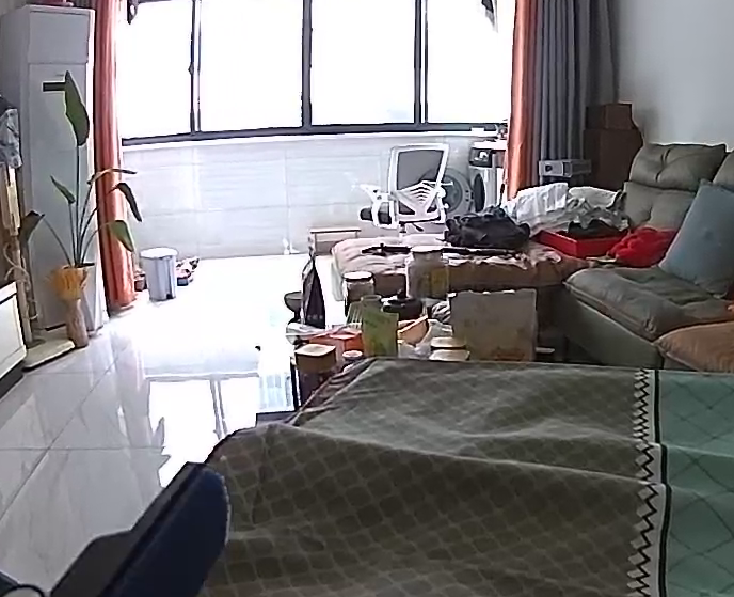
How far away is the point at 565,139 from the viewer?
3.608 m

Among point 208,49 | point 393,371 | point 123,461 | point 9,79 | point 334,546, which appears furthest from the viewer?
point 208,49

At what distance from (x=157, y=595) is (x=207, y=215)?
4905mm

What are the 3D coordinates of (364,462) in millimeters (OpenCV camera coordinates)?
(-3, 84, 332)

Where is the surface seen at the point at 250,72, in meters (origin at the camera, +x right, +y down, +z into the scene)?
(-0.940, -1.695, 4.782)

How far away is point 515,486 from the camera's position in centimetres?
31.0

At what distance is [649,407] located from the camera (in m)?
0.399

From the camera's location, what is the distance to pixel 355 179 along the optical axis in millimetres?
4899

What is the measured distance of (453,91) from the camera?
4933 mm

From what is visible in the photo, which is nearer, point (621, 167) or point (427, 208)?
point (621, 167)

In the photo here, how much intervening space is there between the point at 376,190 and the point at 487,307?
358.9cm

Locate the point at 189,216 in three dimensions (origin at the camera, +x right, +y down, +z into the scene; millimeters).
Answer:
(-1345, -596, 4793)

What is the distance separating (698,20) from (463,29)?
2423mm

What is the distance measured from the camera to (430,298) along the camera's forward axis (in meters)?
1.876

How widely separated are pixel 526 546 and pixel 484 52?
5.089 m

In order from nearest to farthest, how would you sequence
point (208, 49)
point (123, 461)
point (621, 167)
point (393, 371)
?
point (393, 371)
point (123, 461)
point (621, 167)
point (208, 49)

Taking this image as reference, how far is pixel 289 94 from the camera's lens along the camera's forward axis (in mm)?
4849

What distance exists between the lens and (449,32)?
482.2 centimetres

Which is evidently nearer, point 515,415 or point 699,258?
point 515,415

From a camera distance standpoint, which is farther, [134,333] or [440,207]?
[440,207]

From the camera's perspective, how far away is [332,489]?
1.054 feet

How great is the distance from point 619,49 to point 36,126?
3.283 meters

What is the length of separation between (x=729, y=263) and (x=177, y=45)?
421.0 centimetres
